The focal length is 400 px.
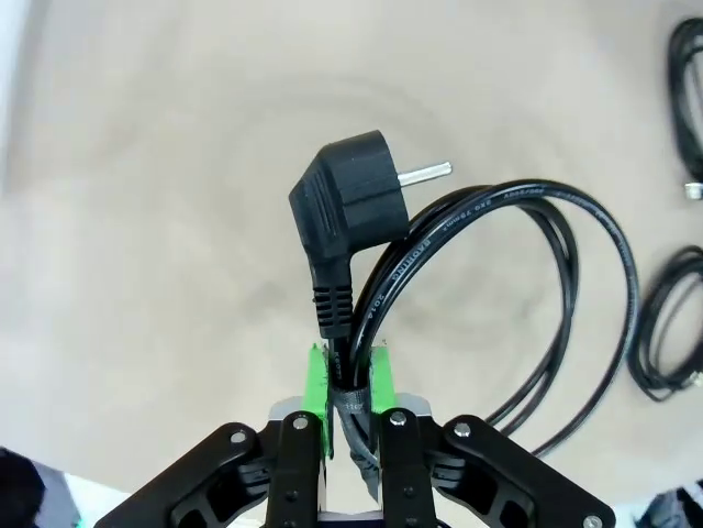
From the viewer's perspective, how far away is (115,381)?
0.264 meters

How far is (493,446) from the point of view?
0.093m

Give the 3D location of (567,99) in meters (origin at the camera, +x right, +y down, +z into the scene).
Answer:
(0.144, -0.113, 0.220)

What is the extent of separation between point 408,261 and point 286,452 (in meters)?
0.070

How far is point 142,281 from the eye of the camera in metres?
0.243

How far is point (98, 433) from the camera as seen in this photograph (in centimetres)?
27.7

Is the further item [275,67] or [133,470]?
[133,470]

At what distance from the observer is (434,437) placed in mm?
103

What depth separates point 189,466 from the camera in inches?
3.42

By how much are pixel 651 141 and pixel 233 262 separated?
1.037ft

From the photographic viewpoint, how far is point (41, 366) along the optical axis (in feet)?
0.849

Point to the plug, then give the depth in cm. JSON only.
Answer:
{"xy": [346, 204], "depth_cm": 11.3}

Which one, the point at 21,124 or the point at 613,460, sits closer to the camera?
the point at 21,124

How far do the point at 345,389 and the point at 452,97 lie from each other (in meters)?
0.179

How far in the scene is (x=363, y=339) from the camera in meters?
0.134

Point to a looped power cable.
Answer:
(571, 275)

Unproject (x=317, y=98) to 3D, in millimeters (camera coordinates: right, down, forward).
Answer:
(-19, -100, 217)

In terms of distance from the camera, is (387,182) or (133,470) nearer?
(387,182)

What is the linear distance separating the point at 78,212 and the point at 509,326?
311 millimetres
